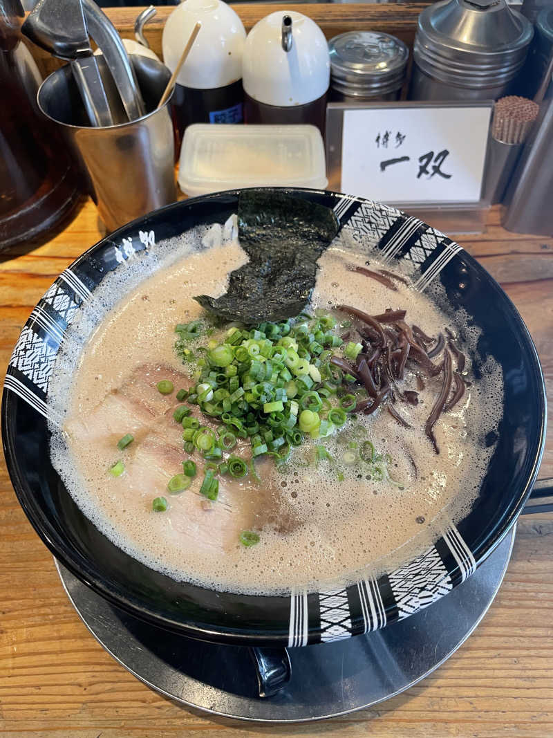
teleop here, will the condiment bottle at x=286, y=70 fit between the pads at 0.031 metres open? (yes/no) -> no
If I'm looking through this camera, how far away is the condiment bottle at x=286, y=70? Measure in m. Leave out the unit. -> 0.504
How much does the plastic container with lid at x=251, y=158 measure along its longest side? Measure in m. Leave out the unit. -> 0.096
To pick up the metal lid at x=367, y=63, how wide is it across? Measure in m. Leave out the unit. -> 0.050
